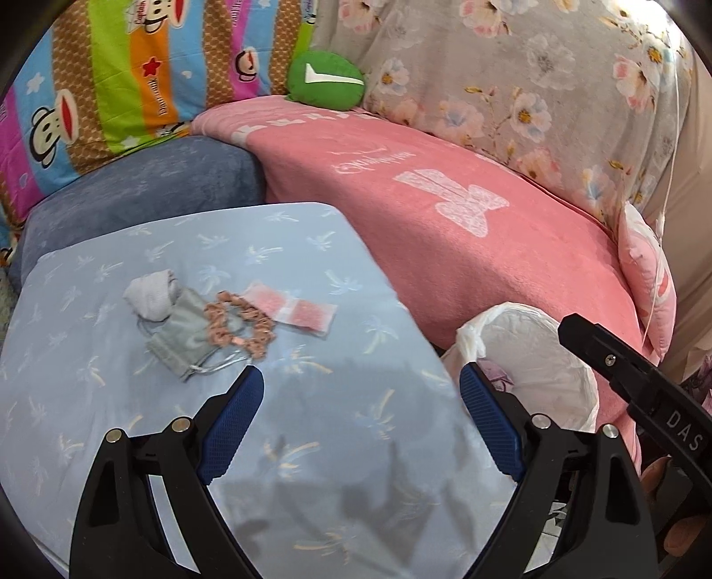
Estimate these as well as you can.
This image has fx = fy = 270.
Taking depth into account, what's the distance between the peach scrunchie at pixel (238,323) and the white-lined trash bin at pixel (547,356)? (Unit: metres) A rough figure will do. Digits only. 0.46
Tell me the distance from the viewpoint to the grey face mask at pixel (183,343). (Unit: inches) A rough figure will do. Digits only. 9
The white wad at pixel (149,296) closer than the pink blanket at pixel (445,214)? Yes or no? Yes
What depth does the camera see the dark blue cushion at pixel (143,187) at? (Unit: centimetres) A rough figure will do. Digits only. 45
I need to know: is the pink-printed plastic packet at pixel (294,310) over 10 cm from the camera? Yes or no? Yes
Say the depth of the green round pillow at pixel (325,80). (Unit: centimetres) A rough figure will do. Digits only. 90
